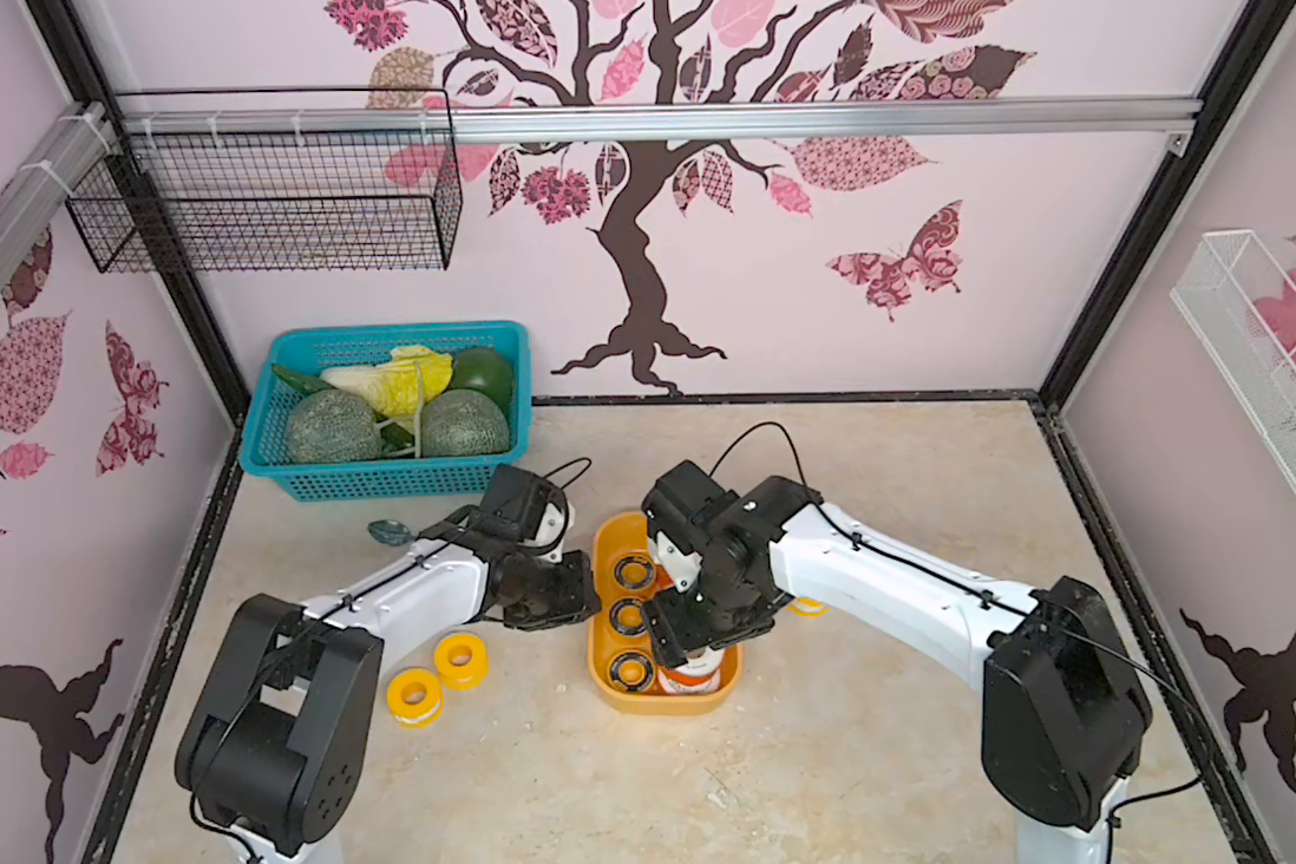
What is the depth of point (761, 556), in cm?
64.1
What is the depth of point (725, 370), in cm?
124.3
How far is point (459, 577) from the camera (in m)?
0.660
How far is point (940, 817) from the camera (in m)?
0.865
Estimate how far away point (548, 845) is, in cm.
84.8
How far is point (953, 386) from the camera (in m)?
1.279
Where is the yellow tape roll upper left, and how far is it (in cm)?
(463, 661), 95.9 cm
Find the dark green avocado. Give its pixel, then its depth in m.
(485, 368), 1.158 m
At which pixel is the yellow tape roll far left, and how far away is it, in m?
(414, 699), 0.933 m
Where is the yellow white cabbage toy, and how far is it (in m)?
(397, 388), 1.131 m
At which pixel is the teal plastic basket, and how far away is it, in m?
(272, 464), 1.087 m
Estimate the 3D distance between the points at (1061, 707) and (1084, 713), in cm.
4.0
